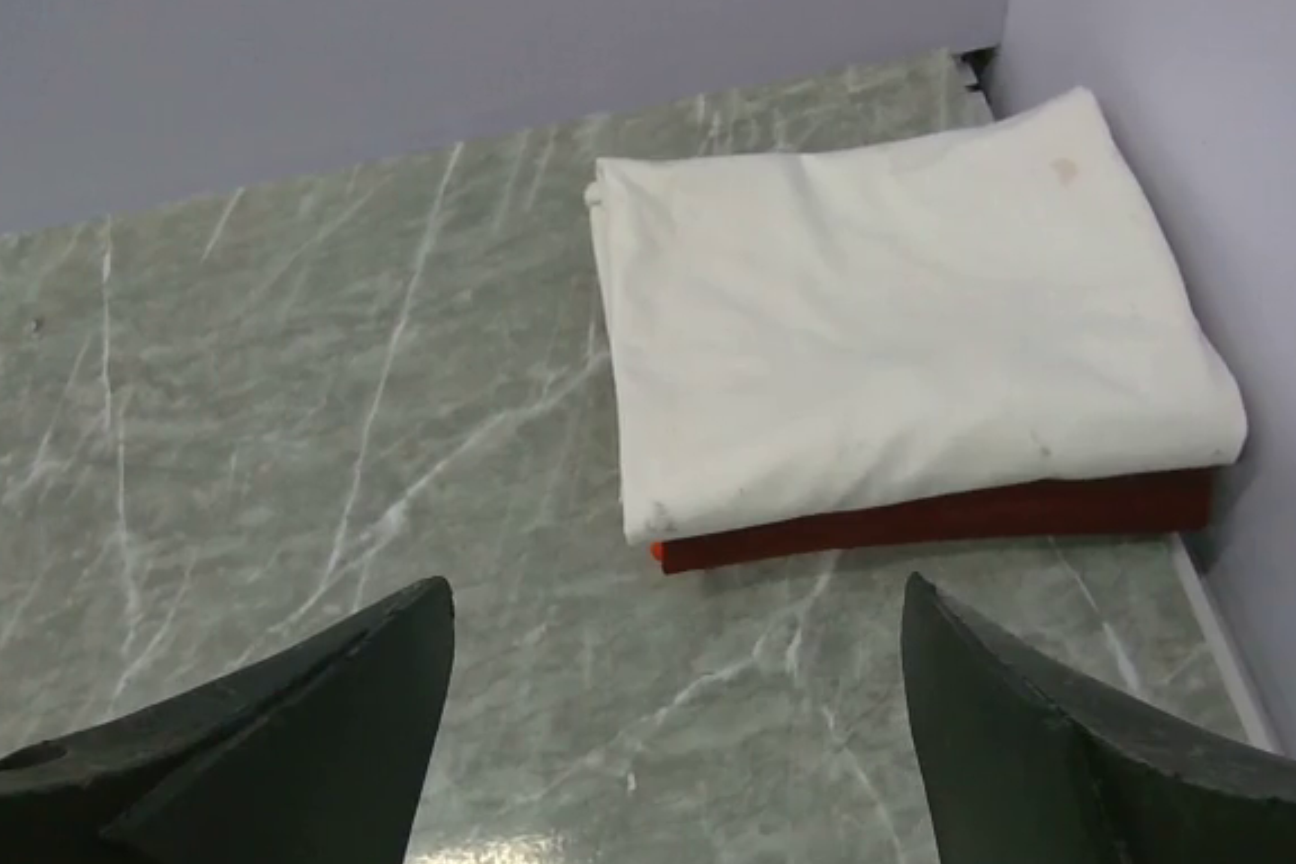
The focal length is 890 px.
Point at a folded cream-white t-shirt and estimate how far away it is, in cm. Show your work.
Location: (901, 307)
Endpoints: (611, 349), (1179, 273)
Size in the image = √((1179 - 611)² + (349 - 273)²) = 573 px
Physical size ≈ 25.8 cm
Distance from the camera = focal length · physical size / size in the image = 890 · 25.8 / 573 = 40.1 cm
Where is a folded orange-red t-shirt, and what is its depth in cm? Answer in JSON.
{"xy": [957, 518], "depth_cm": 39.1}
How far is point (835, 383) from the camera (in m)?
0.38
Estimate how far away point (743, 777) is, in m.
0.38
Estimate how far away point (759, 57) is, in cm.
56.3
